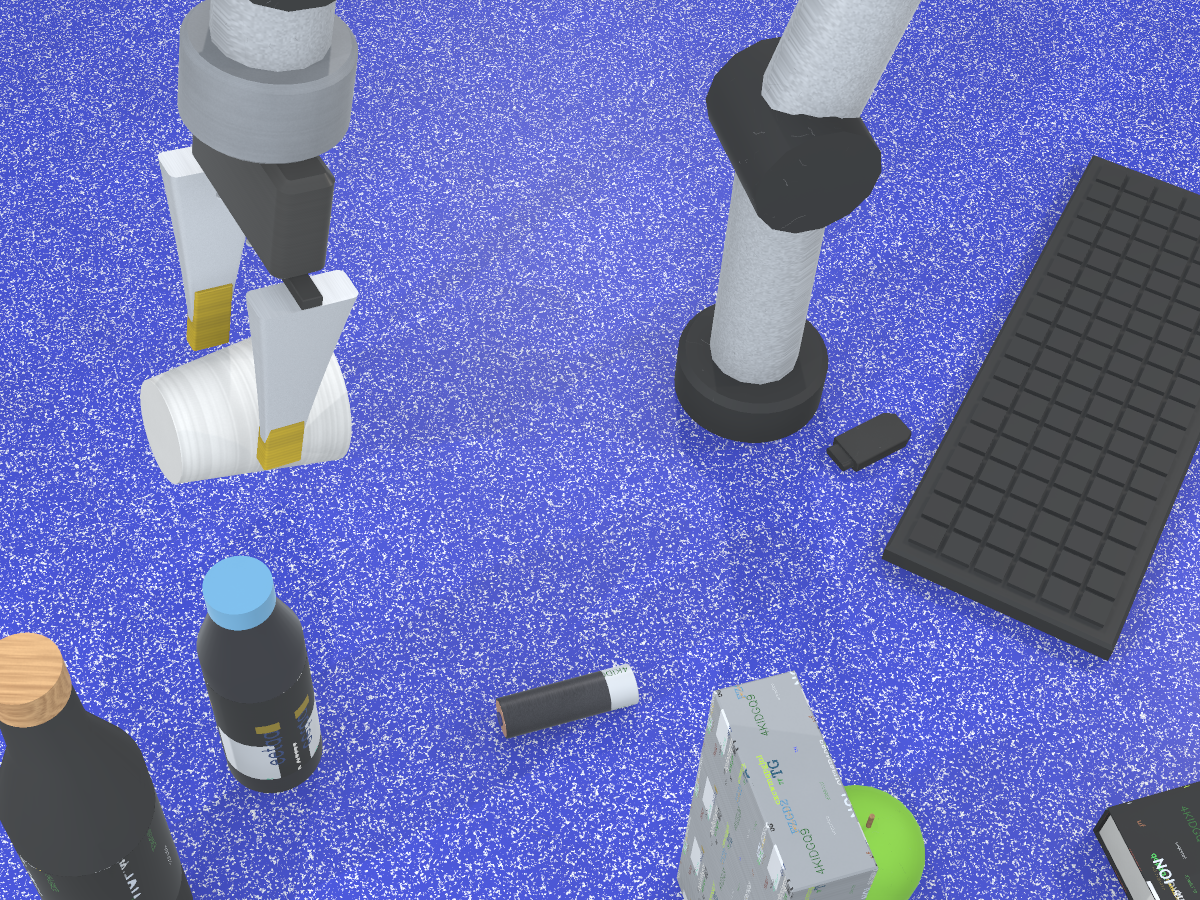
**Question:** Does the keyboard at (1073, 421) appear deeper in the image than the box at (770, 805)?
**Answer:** yep

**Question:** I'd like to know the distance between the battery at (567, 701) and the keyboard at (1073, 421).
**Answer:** 34.6 cm

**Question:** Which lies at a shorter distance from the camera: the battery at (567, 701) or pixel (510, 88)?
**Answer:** the battery at (567, 701)

